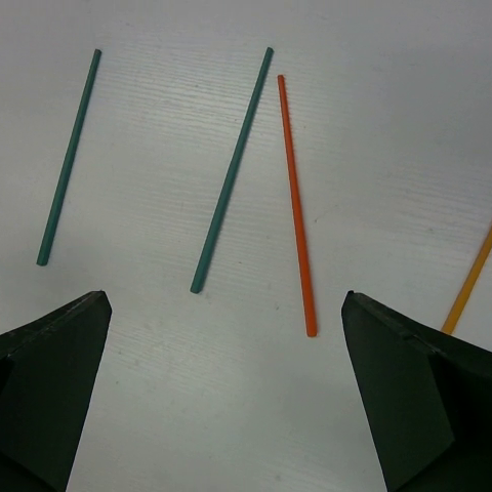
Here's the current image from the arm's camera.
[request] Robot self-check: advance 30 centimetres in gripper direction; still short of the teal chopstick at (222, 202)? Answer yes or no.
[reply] no
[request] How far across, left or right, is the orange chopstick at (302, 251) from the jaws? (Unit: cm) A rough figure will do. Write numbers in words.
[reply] right six centimetres
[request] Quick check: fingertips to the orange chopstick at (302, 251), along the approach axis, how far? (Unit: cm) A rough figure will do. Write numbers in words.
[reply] ten centimetres
